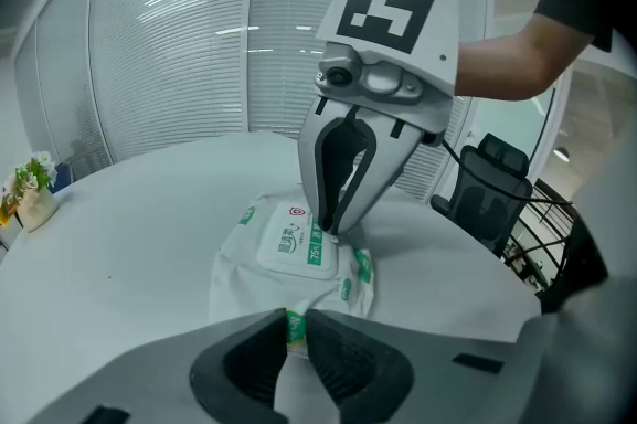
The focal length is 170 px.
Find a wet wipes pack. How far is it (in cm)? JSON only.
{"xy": [292, 261], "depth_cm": 13.3}
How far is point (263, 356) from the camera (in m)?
0.07
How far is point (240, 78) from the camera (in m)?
0.60
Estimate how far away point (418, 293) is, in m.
0.15
